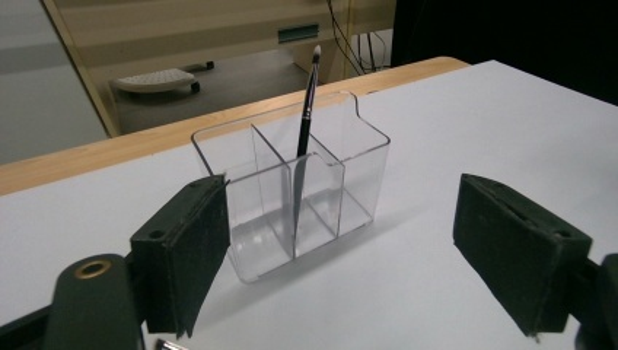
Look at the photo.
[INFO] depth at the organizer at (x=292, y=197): 21cm
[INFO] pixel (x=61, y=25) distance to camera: 104cm
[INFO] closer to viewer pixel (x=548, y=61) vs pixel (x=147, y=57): pixel (x=548, y=61)
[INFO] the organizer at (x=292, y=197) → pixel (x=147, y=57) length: 130cm
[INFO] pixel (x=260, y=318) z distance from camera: 22cm
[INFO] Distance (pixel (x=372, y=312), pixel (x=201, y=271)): 17cm
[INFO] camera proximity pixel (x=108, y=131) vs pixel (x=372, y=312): pixel (x=372, y=312)
